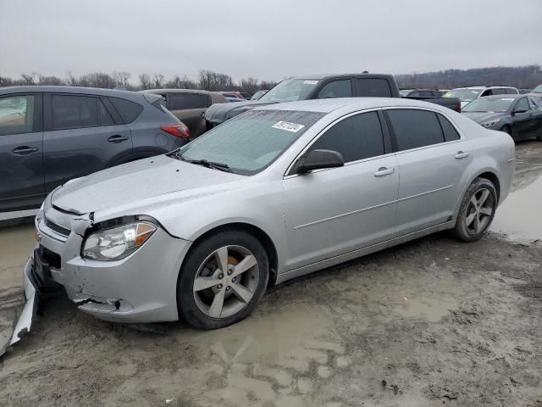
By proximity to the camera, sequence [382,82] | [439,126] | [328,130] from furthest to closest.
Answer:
[382,82] → [439,126] → [328,130]

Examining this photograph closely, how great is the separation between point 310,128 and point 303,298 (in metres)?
1.40

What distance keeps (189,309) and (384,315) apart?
147cm

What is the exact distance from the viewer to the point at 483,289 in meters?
3.80

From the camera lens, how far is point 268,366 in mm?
2758

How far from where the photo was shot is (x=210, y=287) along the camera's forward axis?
10.1ft

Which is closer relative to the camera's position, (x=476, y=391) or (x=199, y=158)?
(x=476, y=391)

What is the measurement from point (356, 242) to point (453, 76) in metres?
60.2

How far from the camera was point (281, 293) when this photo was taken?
12.2ft

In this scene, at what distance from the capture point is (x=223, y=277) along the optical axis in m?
3.08

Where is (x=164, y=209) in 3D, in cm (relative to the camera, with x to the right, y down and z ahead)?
(-69, 4, 290)

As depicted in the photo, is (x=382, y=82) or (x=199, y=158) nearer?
(x=199, y=158)

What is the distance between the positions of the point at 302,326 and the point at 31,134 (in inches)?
155

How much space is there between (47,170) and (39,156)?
18cm

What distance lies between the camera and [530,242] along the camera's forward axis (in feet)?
16.3

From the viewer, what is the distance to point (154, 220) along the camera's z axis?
2828 millimetres

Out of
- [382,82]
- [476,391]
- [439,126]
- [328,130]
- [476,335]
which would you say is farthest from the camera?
[382,82]

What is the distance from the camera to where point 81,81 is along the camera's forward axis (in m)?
45.4

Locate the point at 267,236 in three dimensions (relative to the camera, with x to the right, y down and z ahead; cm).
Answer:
(-3, 25, 327)

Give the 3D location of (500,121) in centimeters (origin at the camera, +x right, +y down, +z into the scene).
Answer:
(597, -212, 1156)

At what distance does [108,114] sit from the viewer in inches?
222

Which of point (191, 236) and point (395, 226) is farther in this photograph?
point (395, 226)

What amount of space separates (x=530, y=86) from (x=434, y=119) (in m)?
53.1
